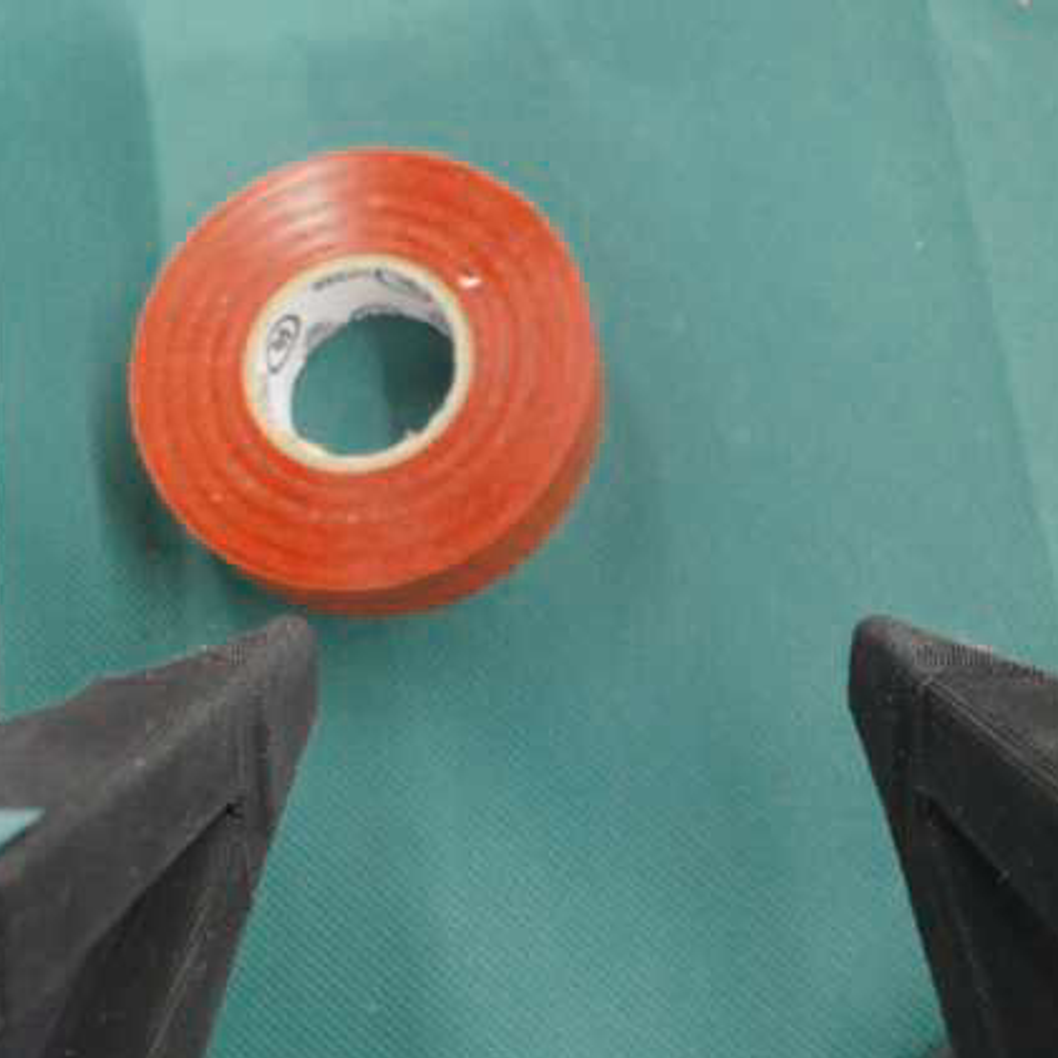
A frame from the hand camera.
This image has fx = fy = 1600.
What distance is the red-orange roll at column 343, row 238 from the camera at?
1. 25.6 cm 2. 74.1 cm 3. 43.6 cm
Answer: 1
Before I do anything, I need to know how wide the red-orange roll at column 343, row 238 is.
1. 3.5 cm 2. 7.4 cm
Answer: 2
